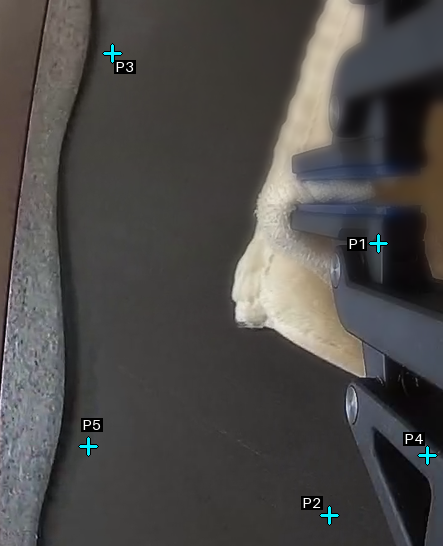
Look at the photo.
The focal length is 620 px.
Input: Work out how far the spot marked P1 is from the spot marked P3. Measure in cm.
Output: About 31.5 cm apart.
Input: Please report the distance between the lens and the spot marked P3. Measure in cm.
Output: Somewhere near 37.0 cm.
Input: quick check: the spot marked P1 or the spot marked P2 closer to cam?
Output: The spot marked P1, it seems.
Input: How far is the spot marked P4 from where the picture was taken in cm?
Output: Its depth is about 7.5 cm.
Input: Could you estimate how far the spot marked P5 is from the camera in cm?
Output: 30.1 cm.
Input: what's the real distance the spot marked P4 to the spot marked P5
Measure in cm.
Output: Close to 25.2 cm.
